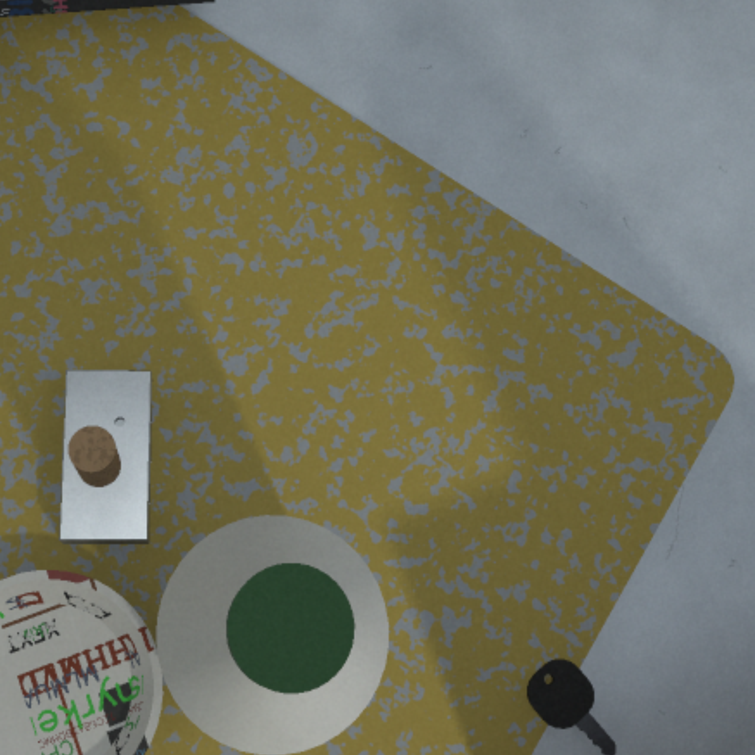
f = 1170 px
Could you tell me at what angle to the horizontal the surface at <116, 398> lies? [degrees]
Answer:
Around 0°.
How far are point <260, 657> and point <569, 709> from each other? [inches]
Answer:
Around 8.9in.
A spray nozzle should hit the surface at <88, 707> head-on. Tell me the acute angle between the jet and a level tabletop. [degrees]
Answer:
Around 90°.
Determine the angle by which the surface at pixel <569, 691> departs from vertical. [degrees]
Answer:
Around 90°.
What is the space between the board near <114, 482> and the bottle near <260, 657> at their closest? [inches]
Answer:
Around 0.8in.
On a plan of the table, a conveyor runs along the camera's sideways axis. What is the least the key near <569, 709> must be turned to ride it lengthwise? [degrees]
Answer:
Around 49°.
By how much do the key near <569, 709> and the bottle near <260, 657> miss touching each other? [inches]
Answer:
Around 3.1in.
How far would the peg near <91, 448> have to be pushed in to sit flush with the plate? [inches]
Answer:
Around 1.5in.
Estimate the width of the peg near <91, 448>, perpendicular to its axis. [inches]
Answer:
Around 0.7in.
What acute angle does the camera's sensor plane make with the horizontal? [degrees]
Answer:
Around 16°.
